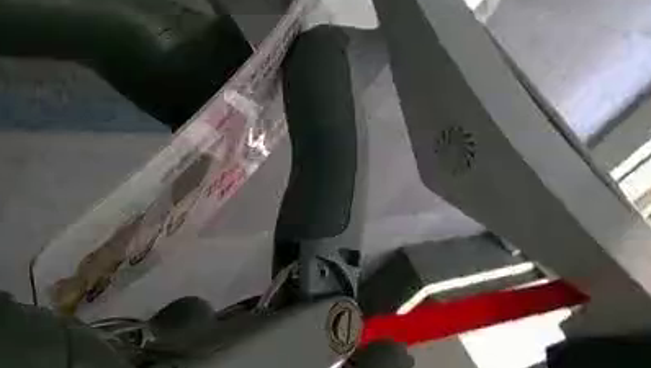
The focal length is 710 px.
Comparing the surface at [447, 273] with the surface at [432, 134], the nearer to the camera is the surface at [432, 134].
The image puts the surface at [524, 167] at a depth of 4 feet.
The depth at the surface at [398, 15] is 4 feet.
